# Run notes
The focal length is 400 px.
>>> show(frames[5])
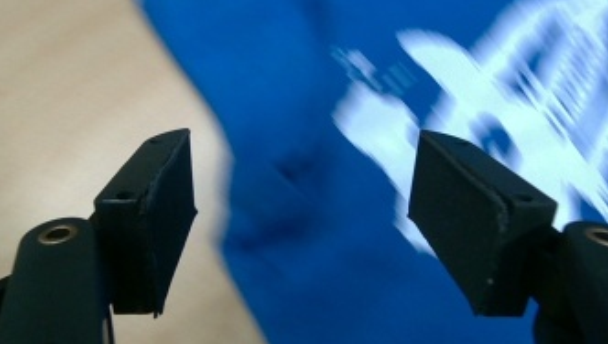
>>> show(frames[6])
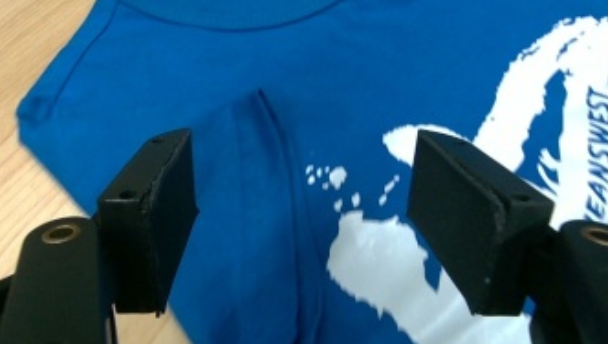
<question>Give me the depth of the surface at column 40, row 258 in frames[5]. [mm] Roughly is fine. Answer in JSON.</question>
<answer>{"result_mm": 63}</answer>
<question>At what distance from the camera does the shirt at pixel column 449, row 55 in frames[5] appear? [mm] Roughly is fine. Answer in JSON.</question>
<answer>{"result_mm": 189}</answer>
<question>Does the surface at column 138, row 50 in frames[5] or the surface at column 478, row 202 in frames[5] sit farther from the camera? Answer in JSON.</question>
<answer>{"result": "surface at column 138, row 50 in frames[5]"}</answer>
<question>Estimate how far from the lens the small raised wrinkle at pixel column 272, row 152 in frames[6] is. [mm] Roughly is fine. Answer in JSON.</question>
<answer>{"result_mm": 154}</answer>
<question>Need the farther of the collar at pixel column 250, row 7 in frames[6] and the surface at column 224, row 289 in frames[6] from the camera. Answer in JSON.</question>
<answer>{"result": "collar at pixel column 250, row 7 in frames[6]"}</answer>
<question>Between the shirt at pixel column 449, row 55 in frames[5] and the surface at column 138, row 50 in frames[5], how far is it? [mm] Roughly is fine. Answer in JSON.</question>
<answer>{"result_mm": 155}</answer>
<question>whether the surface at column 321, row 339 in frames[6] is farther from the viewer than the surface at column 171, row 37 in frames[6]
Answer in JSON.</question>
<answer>{"result": false}</answer>
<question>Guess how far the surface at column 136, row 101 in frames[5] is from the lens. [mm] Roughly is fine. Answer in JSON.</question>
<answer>{"result_mm": 190}</answer>
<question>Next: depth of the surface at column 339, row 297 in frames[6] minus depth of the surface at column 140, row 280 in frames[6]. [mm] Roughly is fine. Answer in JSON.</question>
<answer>{"result_mm": 65}</answer>
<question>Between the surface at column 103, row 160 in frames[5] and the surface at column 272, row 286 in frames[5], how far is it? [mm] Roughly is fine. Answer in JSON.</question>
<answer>{"result_mm": 99}</answer>
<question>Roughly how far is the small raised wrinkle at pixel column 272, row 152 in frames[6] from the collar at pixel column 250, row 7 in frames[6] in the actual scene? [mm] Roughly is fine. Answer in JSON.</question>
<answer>{"result_mm": 67}</answer>
